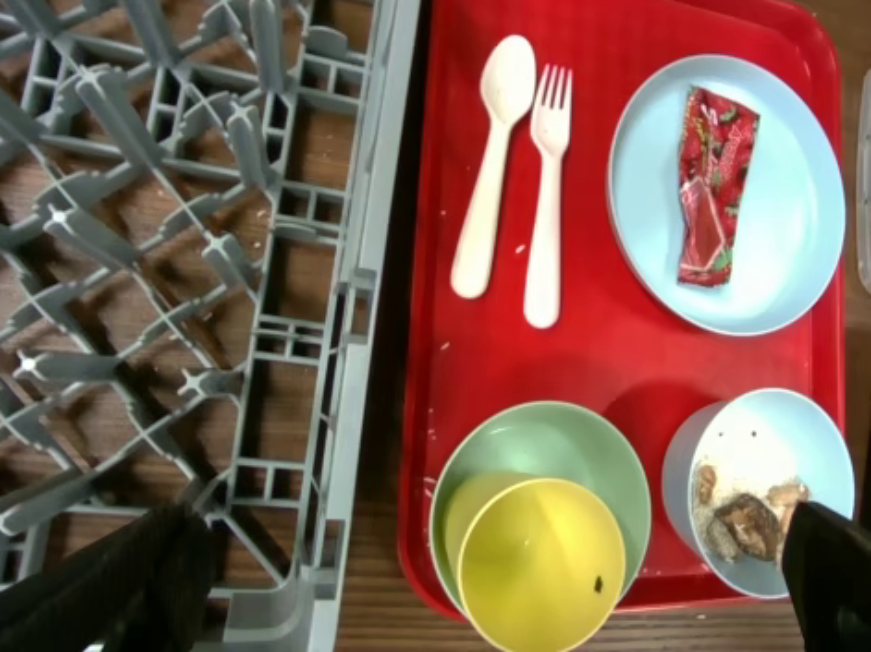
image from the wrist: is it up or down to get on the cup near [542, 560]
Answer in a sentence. In the wrist camera image, pointing straight at the cup near [542, 560] requires the gripper to move down.
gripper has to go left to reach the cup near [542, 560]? no
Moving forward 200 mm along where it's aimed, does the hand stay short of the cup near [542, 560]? no
